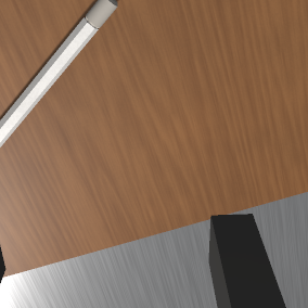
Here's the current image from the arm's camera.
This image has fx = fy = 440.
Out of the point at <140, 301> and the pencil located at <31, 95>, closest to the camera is the pencil located at <31, 95>.
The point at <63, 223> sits 23.9 cm from the camera.
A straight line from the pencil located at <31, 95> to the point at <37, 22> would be 3.2 cm long.
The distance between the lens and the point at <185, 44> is 19.3 cm.
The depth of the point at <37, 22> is 18.2 cm.
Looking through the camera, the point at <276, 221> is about 25.1 cm away.
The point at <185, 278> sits 26.8 cm from the camera.
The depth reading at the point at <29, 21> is 18.2 cm.
